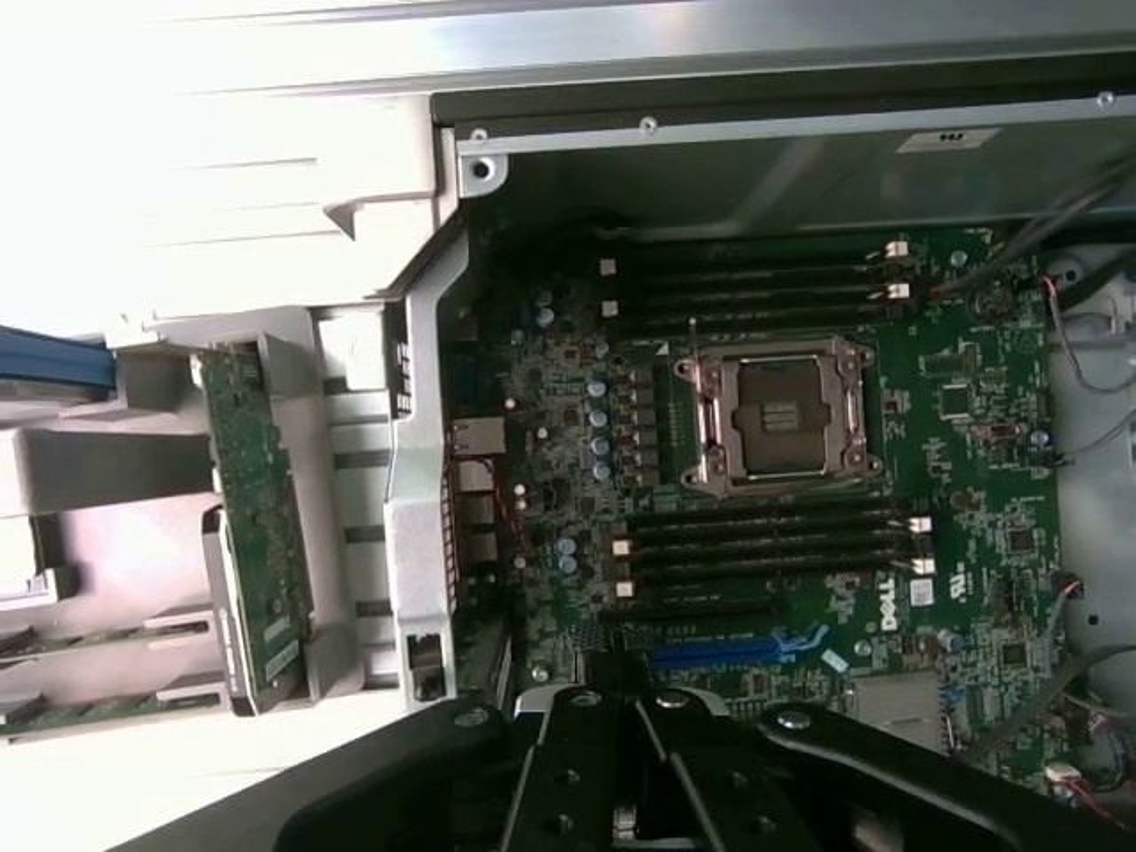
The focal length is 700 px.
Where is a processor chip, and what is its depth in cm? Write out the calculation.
Location: (778, 403)
Endpoints: (699, 424), (861, 411)
Apparent size = √((861 - 699)² + (424 - 411)²) = 163 px
Actual size ≈ 8.3 cm
Distance = focal length × actual size / apparent size = 700 × 8.3 / 163 = 35.6 cm
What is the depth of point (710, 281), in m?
0.353
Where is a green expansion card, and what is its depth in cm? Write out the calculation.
Location: (254, 542)
Endpoints: (220, 349), (279, 699)
Apparent size = √((279 - 220)² + (699 - 349)²) = 355 px
Actual size ≈ 15.7 cm
Distance = focal length × actual size / apparent size = 700 × 15.7 / 355 = 31.0 cm
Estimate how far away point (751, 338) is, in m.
0.355
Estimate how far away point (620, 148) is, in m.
0.212
